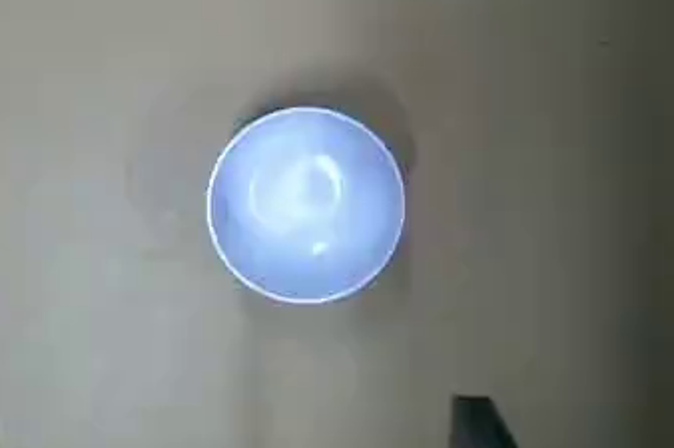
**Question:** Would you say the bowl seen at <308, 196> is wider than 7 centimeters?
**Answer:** yes

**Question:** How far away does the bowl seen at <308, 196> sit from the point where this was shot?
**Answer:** 57.3 centimeters

